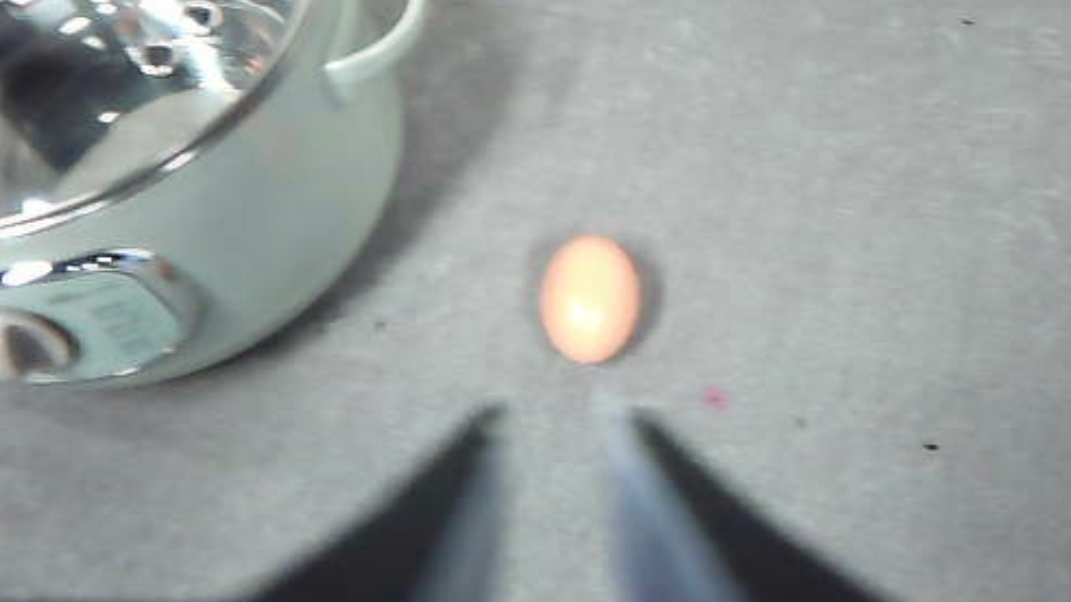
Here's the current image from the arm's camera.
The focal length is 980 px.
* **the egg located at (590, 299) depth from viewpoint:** 42 cm
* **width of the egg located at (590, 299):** 4 cm
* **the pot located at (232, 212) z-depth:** 38 cm
